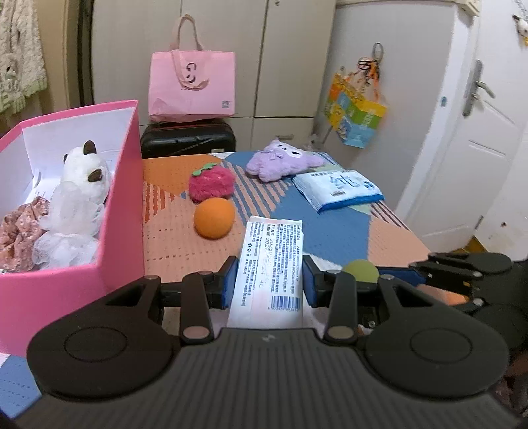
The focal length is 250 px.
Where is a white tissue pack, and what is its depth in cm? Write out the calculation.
Location: (269, 271)
Edge pixels: (237, 271), (302, 274)
Size in the image = sqrt((302 - 237)**2 + (274 - 271)**2) = 65 px
Real size ~ 3.7 cm
Depth = focal length * real size / size in the image = 250 * 3.7 / 65 = 14.2 cm
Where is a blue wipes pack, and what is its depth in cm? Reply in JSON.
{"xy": [338, 189], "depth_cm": 32.9}
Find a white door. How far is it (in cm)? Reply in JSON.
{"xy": [468, 132], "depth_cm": 66.1}
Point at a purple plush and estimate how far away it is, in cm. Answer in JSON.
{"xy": [280, 161], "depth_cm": 35.3}
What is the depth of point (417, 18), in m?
0.525
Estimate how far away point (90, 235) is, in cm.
18.2
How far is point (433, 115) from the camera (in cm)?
58.9
